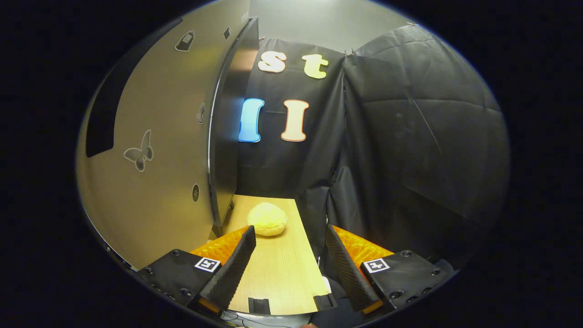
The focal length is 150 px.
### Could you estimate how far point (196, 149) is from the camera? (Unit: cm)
Approximately 25.0 cm

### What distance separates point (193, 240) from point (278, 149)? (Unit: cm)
Approximately 75.1 cm

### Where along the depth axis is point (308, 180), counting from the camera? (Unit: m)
Approximately 0.995 m

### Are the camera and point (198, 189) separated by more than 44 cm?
Nope

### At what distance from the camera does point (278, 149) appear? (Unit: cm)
Approximately 89.3 cm

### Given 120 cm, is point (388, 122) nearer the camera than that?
Yep

